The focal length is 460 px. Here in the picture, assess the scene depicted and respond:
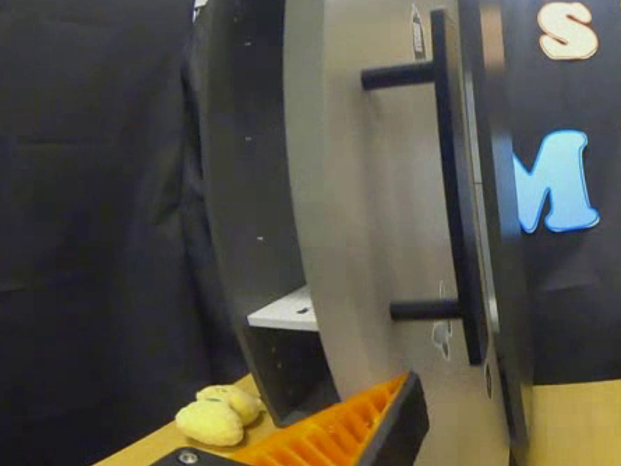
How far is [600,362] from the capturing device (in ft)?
3.171

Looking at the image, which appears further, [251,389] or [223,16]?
[251,389]

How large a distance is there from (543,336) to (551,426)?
0.475 m

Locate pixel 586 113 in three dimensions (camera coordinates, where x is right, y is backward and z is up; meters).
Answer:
(0.729, -1.031, 0.377)

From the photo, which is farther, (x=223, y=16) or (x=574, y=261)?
(x=574, y=261)

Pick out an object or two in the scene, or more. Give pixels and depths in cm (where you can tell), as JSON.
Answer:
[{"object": "cabinet", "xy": [246, 155], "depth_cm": 69.0}, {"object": "open door", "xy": [371, 226]}, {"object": "yellow toy", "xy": [218, 416], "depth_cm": 79.6}]

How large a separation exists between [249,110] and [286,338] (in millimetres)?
398

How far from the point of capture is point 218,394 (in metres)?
0.868

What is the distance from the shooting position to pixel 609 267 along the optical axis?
3.194 feet

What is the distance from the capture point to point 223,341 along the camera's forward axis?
4.350ft

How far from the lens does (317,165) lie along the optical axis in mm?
137

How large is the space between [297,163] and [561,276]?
112.1 centimetres

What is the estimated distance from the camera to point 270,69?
0.736m

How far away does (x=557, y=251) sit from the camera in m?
1.058

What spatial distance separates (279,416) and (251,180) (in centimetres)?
40.4

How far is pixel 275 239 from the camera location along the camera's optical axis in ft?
2.441

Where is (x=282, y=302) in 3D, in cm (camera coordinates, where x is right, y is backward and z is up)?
(-4.9, -70.6, -11.8)
